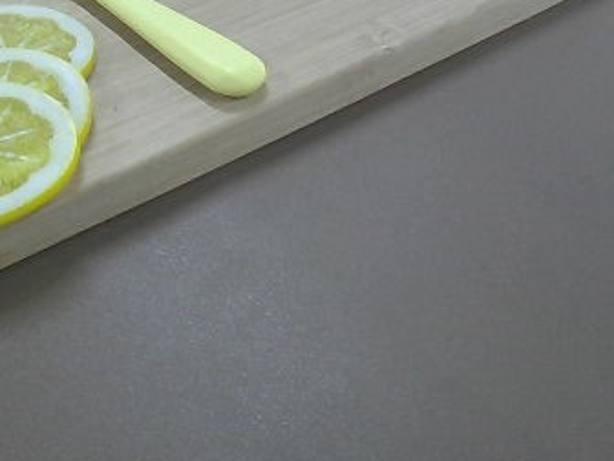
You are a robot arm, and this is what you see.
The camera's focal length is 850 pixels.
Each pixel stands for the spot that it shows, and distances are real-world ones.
How long would a straight line from the spot at (291, 107) to the spot at (501, 403) be? approximately 12.7 centimetres
how far away is the spot at (145, 432) from the camera in this shot approximately 22.1 centimetres
What is the distance between the spot at (141, 200) and the spot at (381, 410), measured point to point? approximately 10.4 centimetres
What depth does the camera see the spot at (154, 269) at? approximately 25.9 centimetres
Out of the spot at (501, 403) and the spot at (291, 107), which is closer in? the spot at (501, 403)
